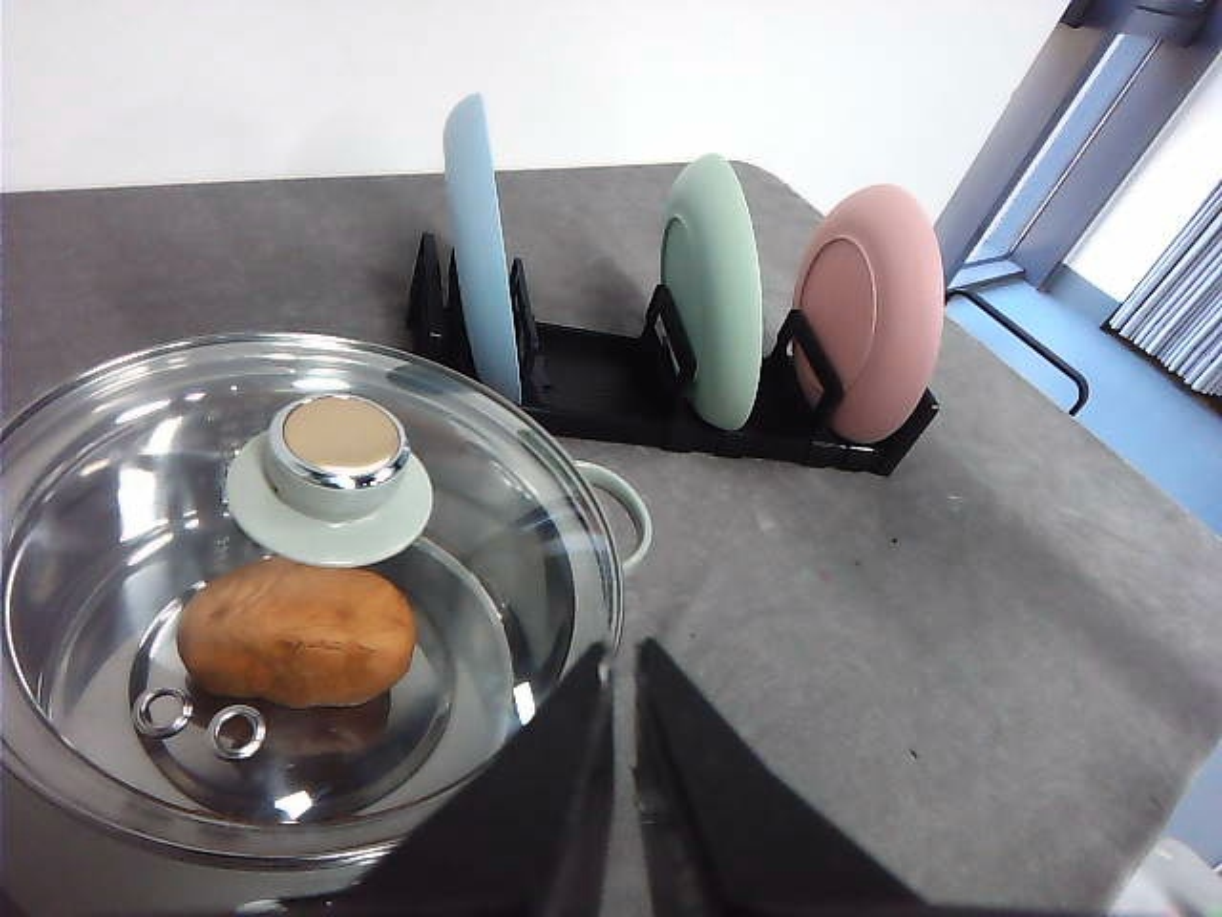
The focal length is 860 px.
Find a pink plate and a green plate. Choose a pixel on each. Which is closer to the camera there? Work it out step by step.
Pink plate: pixel (867, 291), depth: about 63.1 cm
Green plate: pixel (711, 262), depth: about 57.3 cm
Depths: 57.3 < 63.1
Closer to the camera: green plate
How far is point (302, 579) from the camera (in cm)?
36.0
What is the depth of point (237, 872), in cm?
25.2
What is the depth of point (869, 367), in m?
0.64
